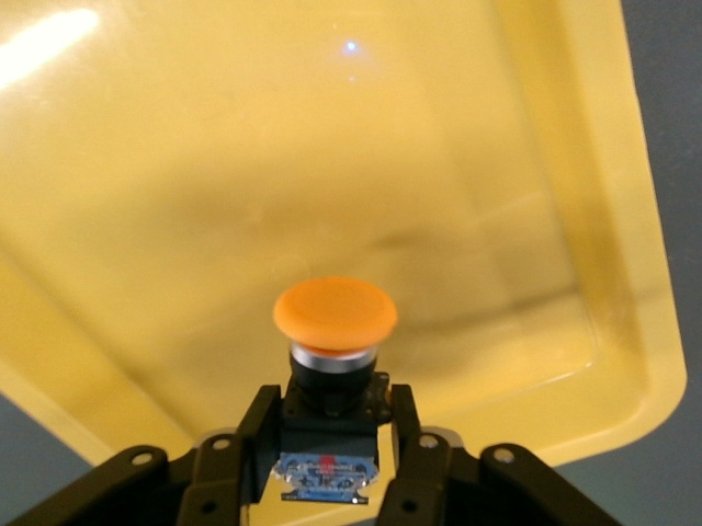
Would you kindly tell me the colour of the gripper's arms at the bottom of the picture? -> The gripper's arms are black.
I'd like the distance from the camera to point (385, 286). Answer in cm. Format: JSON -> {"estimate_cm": 18.6}
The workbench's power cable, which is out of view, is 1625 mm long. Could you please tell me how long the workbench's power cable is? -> The workbench's power cable is 1625 mm long.
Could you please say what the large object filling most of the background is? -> It is a shallow plastic tray with rounded corners.
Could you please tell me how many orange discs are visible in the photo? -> One orange disc.
